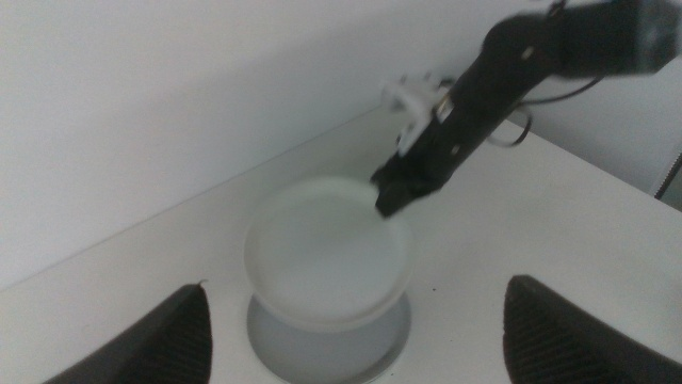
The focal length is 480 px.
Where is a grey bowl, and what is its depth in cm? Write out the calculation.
Location: (319, 350)
Endpoints: (251, 342), (407, 338)
Size in pixels = √((407 - 251)² + (342 - 338)²) = 156 px
Physical size ≈ 17.3 cm
Distance from the camera = focal length · physical size / size in pixels = 480 · 17.3 / 156 = 53.2 cm
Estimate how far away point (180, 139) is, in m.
0.650
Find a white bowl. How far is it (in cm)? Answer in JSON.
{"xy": [324, 256], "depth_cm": 53.7}
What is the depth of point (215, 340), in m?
0.547
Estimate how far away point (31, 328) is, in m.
0.566
